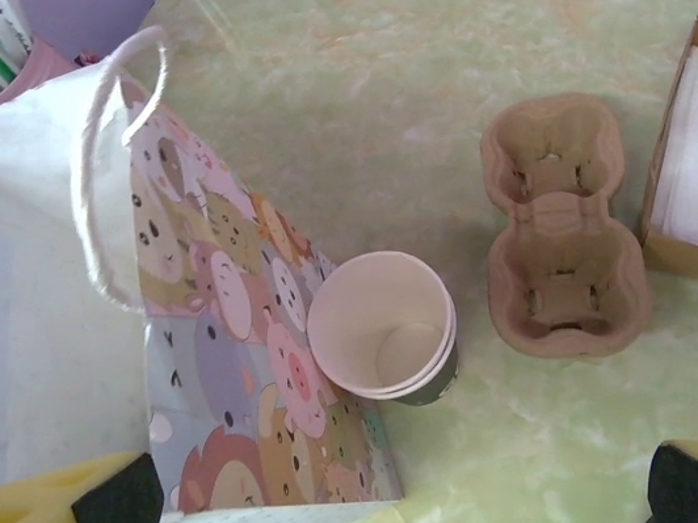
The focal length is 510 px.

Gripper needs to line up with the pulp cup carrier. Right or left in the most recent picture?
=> right
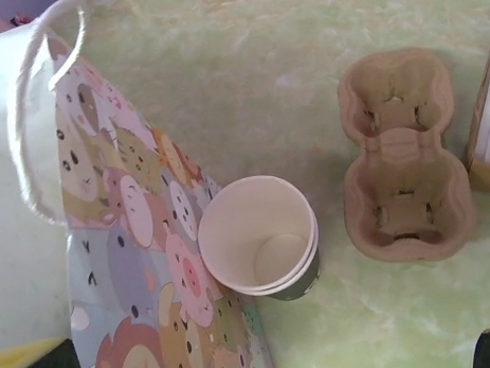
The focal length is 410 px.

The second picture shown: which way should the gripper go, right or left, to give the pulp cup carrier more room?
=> left
